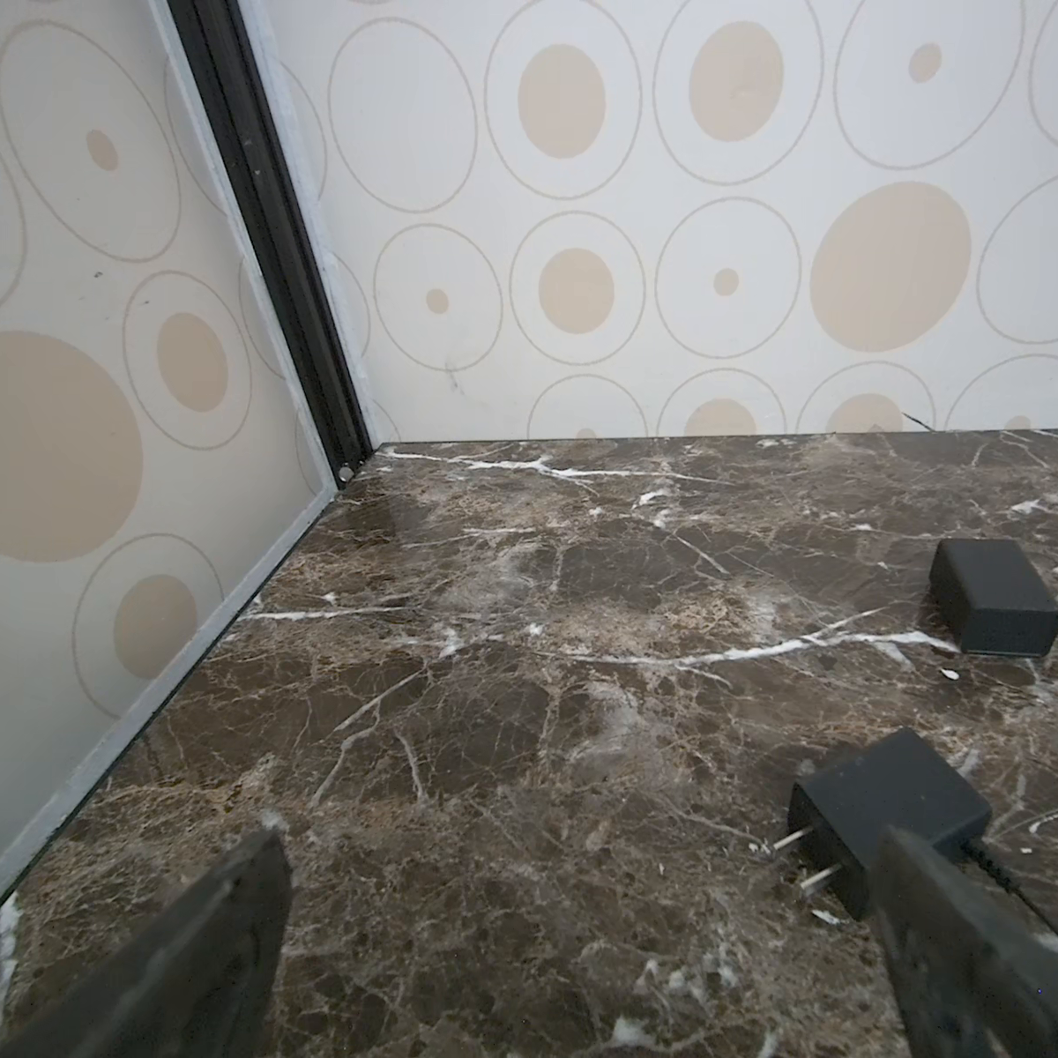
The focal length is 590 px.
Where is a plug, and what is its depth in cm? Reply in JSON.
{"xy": [897, 784], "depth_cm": 19.3}
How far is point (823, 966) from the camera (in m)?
0.177
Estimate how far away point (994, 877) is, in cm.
18.8
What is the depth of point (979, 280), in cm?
41.3
